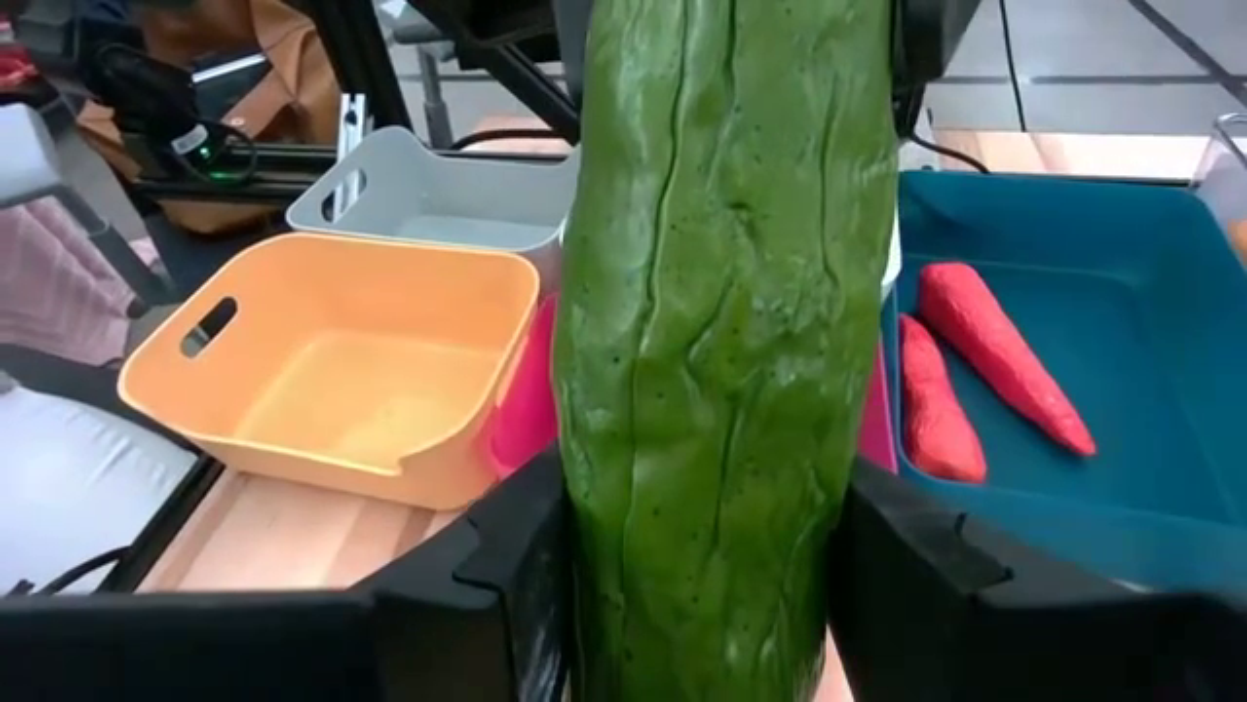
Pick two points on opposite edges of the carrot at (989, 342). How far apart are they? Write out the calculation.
Physical size ≈ 14.2 cm
Edge pixels: (926, 266), (1083, 455)
Apparent size = √((1083 − 926)² + (455 − 266)²) = 246 px
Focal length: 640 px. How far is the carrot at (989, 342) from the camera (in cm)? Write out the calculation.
Depth = focal length × physical size ÷ apparent size = 640 × 14.2 ÷ 246 = 36.9 cm
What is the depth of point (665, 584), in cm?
7.8
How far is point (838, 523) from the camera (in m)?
0.086
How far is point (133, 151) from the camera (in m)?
0.571
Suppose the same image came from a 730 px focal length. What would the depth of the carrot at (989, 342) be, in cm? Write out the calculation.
Depth = focal length × physical size ÷ apparent size = 730 × 14.2 ÷ 246 = 42.1 cm
